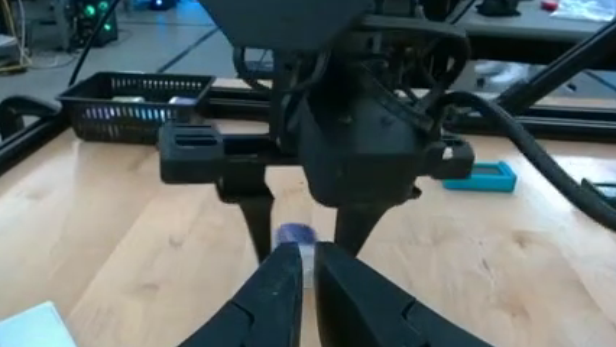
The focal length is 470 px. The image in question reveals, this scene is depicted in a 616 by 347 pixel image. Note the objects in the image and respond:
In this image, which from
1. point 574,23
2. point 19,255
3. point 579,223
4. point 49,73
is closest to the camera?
point 19,255

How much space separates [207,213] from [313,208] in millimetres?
89

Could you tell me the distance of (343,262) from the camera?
0.094 m

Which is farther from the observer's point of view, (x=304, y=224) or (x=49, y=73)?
(x=49, y=73)

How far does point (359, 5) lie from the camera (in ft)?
0.492

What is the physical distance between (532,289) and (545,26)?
696 mm

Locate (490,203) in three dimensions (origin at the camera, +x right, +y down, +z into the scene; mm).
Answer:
(158, 26, 427)

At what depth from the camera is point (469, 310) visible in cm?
30.2

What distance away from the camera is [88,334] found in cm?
25.8

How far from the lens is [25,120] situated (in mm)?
521

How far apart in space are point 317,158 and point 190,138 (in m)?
0.073

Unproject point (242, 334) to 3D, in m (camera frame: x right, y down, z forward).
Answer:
(-0.009, 0.022, 0.063)

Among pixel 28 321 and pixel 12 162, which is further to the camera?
pixel 12 162

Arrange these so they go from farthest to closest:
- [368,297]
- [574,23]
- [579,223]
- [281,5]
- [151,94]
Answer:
[574,23], [151,94], [579,223], [281,5], [368,297]

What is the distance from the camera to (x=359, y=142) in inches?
7.65

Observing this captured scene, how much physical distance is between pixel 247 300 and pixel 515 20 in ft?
3.169

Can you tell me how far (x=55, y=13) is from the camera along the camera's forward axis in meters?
3.609

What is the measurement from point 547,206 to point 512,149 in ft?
0.393

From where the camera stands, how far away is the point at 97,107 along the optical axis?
0.477m

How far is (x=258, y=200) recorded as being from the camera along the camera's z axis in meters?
0.248

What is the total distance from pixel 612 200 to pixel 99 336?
16.39 inches

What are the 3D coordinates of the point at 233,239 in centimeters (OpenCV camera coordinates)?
(-5.7, 5.0, 35.2)

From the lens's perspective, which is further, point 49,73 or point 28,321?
point 49,73
